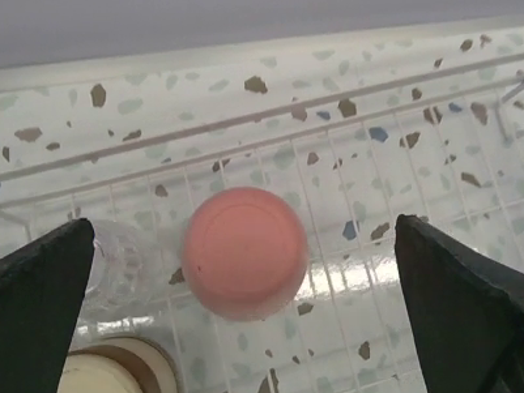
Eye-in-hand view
the dish rack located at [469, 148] depth along approach from the fingertips ... 19.1 centimeters.
lateral correction for the dish rack ... Right.
the coral-red cup forward separation from the fingertips along the approach axis ... 3.7 centimeters.
